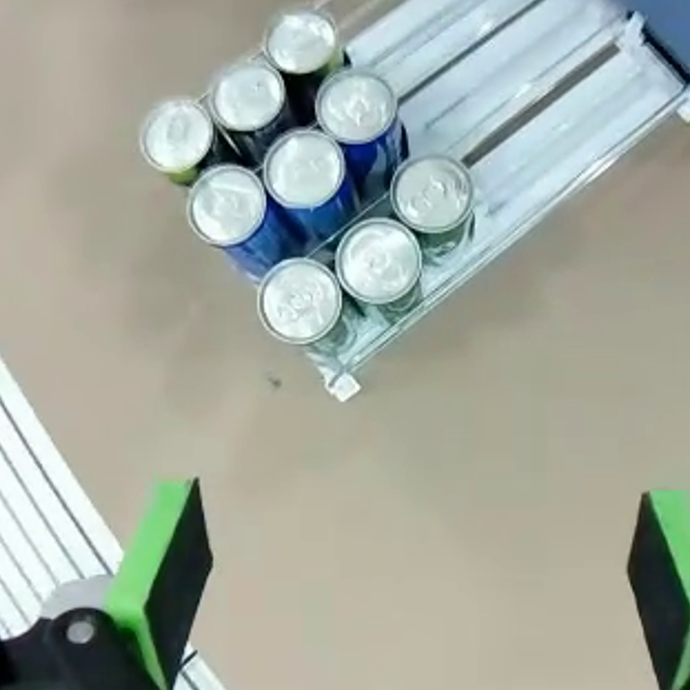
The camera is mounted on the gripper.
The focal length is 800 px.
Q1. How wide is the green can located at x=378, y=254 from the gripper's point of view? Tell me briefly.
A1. Close to 4.9 centimetres.

